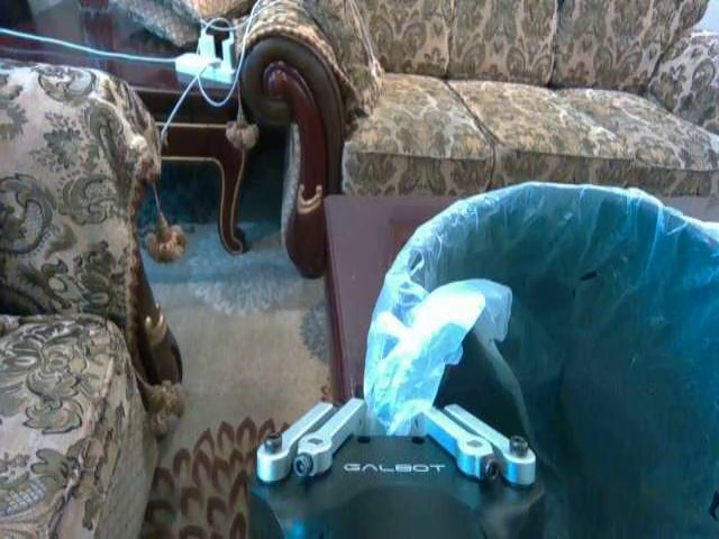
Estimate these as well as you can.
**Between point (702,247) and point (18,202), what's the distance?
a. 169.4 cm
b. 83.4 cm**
b.

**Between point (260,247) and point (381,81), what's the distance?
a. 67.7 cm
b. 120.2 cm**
a.

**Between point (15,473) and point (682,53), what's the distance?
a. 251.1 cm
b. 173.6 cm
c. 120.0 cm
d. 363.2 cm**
a.

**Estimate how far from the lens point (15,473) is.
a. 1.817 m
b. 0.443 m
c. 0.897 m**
b.

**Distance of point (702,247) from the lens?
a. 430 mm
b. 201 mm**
b.

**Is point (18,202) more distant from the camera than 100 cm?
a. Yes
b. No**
b.

